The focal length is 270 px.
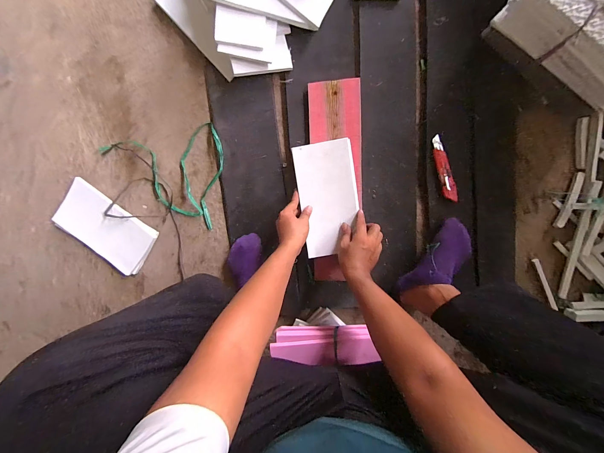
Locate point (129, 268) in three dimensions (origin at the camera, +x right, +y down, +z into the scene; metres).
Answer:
(-0.471, 0.115, 0.725)

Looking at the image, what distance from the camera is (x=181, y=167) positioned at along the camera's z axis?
70.6 centimetres

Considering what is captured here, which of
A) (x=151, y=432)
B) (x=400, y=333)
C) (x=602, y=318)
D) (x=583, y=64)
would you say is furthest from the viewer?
(x=602, y=318)

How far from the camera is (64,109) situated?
711 mm

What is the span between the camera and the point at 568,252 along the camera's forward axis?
63.0 centimetres

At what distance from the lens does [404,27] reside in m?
0.616

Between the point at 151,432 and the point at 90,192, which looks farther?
the point at 90,192

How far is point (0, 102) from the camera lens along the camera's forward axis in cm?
72.0

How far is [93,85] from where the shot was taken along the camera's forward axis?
0.690 metres

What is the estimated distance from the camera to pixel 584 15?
466 mm

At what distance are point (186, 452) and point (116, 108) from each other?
0.782m

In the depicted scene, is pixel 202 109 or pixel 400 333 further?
pixel 202 109

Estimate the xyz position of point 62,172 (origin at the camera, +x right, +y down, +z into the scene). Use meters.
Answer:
(-0.652, -0.148, 0.724)

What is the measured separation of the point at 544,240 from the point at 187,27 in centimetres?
100.6

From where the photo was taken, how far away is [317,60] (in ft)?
2.084

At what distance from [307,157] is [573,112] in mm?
582

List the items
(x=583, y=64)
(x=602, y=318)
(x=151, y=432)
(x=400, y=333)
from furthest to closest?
(x=602, y=318) → (x=583, y=64) → (x=400, y=333) → (x=151, y=432)

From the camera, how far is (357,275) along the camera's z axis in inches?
21.76

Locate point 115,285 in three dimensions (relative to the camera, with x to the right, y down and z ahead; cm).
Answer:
(-53.4, 16.8, 76.0)

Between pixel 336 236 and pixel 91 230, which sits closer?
pixel 336 236

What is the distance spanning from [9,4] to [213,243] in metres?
0.789

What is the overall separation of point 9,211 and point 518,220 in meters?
1.344

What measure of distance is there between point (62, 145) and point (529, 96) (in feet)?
3.801
